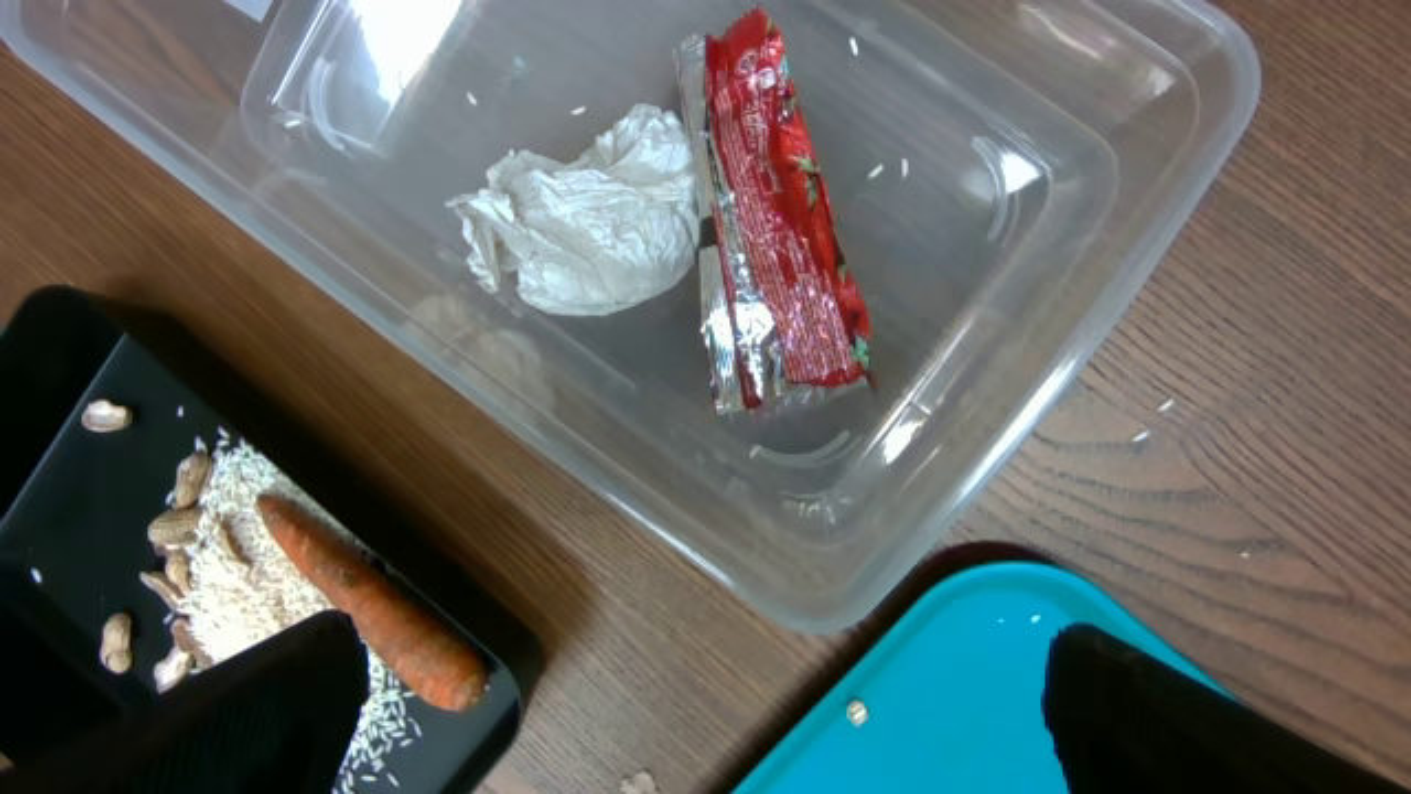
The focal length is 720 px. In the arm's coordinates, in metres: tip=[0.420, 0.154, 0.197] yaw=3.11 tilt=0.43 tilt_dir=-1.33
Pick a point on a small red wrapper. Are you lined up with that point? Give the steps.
Small red wrapper: at (790, 307)
Where the gripper would land: (763, 463)
Error right in the image: about 0.010 m
Error up in the image: about 0.058 m
Image right, in the arm's axes = (cos(yaw), sin(yaw)) = (cos(3.11), sin(3.11)) = (-1.000, 0.032)
Image up, in the arm's axes = (-sin(yaw), cos(yaw)) = (-0.032, -1.000)
Move = error right * image right + error up * image up = 0.010 * (-1.000, 0.032) + 0.058 * (-0.032, -1.000) = (-0.012, -0.058) m
Target = tip + move = (0.420, 0.154) + (-0.012, -0.058) = (0.408, 0.096) m
Distance to move = sqrt((-0.012)^2 + (-0.058)^2) = 0.059 m
Lined up (within 0.02 m)? 0.059 >= 0.02, so no
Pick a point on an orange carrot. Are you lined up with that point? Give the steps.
Orange carrot: at (428, 658)
Where the gripper would land: (763, 463)
Error right in the image: about -0.133 m
Error up in the image: about -0.081 m
Image right, in the arm's axes = (cos(yaw), sin(yaw)) = (cos(3.11), sin(3.11)) = (-1.000, 0.032)
Image up, in the arm's axes = (-sin(yaw), cos(yaw)) = (-0.032, -1.000)
Move = error right * image right + error up * image up = -0.133 * (-1.000, 0.032) + (-0.081) * (-0.032, -1.000) = (0.136, 0.077) m
Target = tip + move = (0.420, 0.154) + (0.136, 0.077) = (0.556, 0.231) m
Distance to move = sqrt(0.136^2 + 0.077^2) = 0.156 m
Lined up (within 0.02 m)? 0.156 >= 0.02, so no
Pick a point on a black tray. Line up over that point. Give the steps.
Black tray: at (84, 481)
Where the gripper would land: (763, 463)
Error right in the image: about -0.319 m
Error up in the image: about -0.019 m
Image right, in the arm's axes = (cos(yaw), sin(yaw)) = (cos(3.11), sin(3.11)) = (-1.000, 0.032)
Image up, in the arm's axes = (-sin(yaw), cos(yaw)) = (-0.032, -1.000)
Move = error right * image right + error up * image up = -0.319 * (-1.000, 0.032) + (-0.019) * (-0.032, -1.000) = (0.320, 0.009) m
Target = tip + move = (0.420, 0.154) + (0.320, 0.009) = (0.740, 0.163) m
Distance to move = sqrt(0.320^2 + 0.009^2) = 0.320 m
Lined up to begin with (within 0.02 m)? 0.320 >= 0.02, so no
